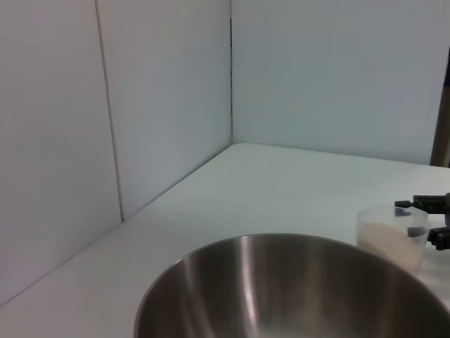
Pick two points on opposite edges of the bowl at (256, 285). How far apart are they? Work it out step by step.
Actual span ~ 21.9 cm
Edge pixels: (151, 286), (424, 286)
Span in pixels = 424 - 151 = 273 px
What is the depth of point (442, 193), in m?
0.686
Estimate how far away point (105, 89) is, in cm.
55.4
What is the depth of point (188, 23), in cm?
71.1
